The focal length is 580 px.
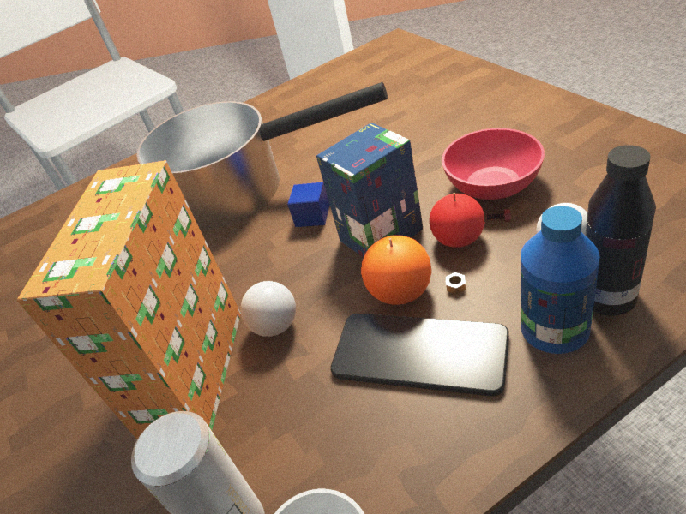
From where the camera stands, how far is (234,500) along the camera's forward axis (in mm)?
412

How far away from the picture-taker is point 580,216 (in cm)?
45.2

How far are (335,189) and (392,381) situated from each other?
21.5 centimetres

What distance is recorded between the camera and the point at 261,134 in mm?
747

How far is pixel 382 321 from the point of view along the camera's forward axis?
0.582 metres

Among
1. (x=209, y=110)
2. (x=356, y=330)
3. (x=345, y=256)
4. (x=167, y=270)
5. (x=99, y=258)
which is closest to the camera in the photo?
(x=99, y=258)

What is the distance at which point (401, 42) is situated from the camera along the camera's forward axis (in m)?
1.069

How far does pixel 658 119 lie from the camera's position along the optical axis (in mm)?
1876

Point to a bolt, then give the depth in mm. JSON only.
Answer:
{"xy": [501, 216], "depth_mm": 659}

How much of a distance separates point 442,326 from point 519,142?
28.6cm

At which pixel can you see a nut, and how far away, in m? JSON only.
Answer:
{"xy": [455, 279], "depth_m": 0.608}

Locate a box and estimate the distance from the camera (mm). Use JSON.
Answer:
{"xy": [137, 298], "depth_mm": 437}

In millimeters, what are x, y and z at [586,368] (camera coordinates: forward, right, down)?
(506, 213, 97)

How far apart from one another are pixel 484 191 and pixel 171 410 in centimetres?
40.1

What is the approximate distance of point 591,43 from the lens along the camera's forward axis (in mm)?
2330

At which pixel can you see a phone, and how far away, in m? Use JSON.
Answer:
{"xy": [424, 353], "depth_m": 0.543}

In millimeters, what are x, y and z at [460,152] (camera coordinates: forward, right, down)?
(731, 148, -131)

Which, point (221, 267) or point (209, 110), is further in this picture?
point (209, 110)

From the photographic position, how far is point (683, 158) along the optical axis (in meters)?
0.678

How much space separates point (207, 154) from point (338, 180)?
1.120 feet

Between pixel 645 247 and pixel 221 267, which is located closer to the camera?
pixel 645 247
